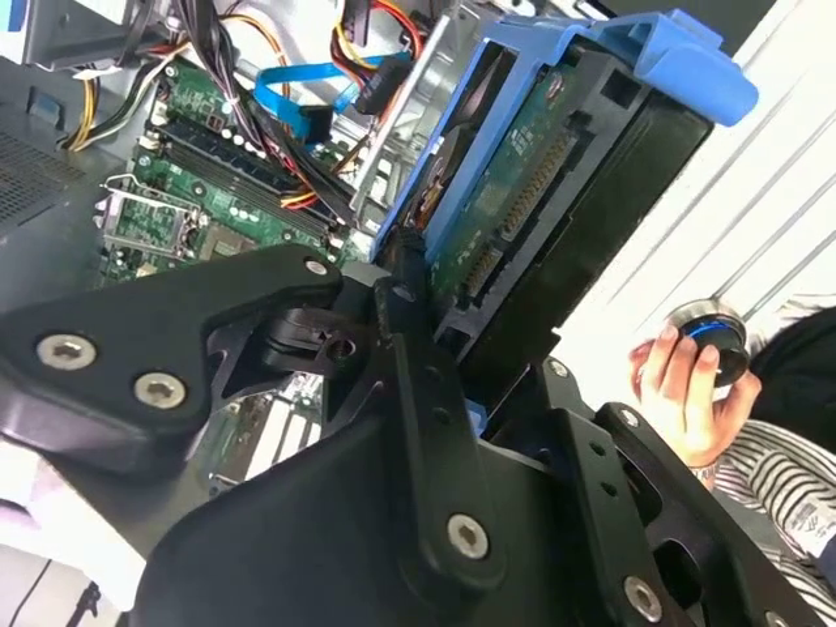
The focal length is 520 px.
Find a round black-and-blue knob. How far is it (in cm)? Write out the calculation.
Location: (712, 333)
Endpoints: (690, 302), (742, 374)
Apparent span = sqrt((742 - 690)^2 + (374 - 302)^2) = 89 px
True span: about 7.3 cm
Depth = focal length * true span / apparent span = 520 * 7.3 / 89 = 42.7 cm
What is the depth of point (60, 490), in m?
0.061
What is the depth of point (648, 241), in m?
0.431
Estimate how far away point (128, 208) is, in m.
0.410
